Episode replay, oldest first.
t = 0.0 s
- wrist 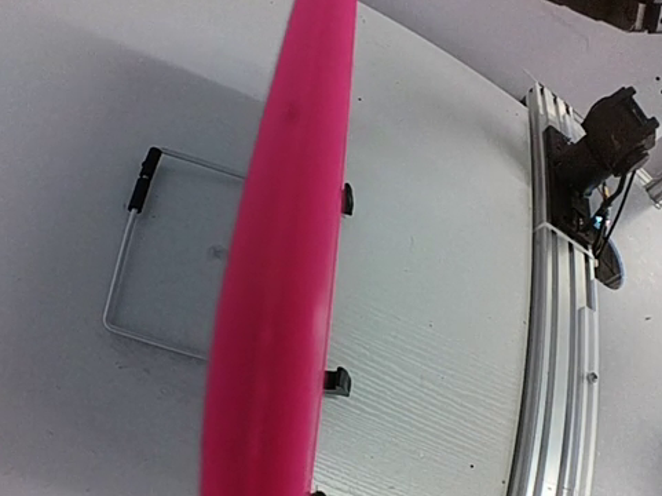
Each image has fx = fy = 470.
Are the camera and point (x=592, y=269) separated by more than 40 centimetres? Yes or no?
Yes
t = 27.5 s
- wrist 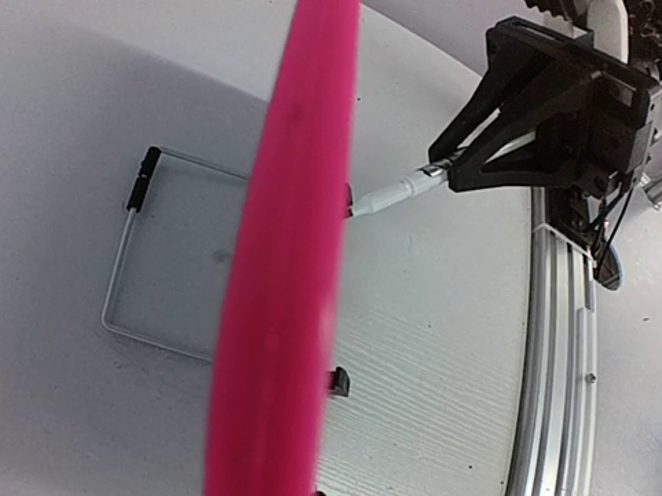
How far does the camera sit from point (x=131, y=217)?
31.9 centimetres
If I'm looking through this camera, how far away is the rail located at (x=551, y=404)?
38.9 centimetres
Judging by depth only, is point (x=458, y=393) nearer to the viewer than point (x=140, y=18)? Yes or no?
Yes
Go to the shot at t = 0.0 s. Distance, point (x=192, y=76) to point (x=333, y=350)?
28.5 centimetres
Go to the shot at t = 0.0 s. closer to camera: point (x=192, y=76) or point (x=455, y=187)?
Point (x=192, y=76)
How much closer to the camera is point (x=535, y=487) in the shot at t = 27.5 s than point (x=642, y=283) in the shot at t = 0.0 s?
22.7 centimetres
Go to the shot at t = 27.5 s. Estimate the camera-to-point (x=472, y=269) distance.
44.0 centimetres
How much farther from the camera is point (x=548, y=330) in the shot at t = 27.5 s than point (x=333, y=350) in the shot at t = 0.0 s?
9.7 centimetres
